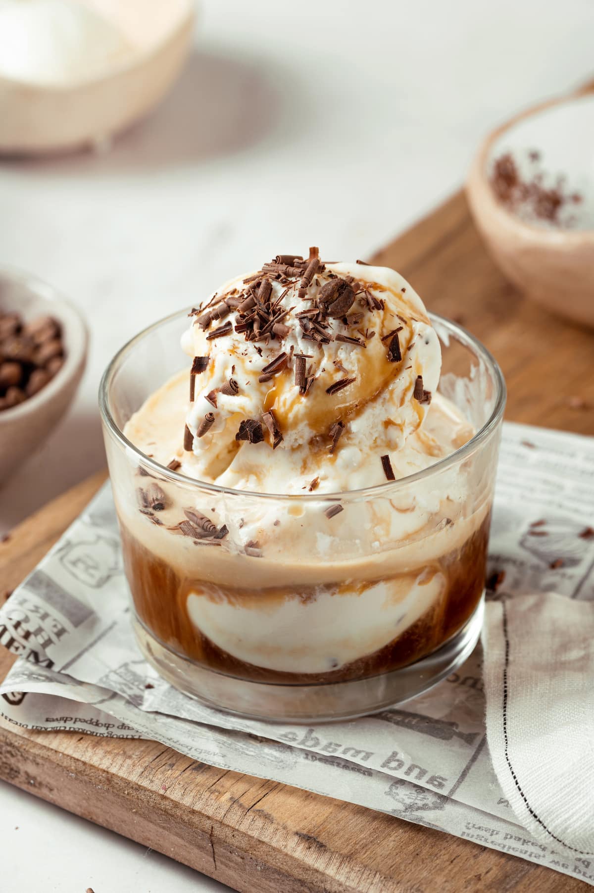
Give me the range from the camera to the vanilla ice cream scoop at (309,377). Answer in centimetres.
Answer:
Around 37.7 centimetres
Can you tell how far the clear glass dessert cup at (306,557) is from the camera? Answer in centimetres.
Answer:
Around 37.6 centimetres
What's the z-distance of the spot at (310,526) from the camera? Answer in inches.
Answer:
Around 14.7 inches
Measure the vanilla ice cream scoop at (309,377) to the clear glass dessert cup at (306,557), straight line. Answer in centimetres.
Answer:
Around 4.1 centimetres
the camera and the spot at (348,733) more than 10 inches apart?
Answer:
Yes
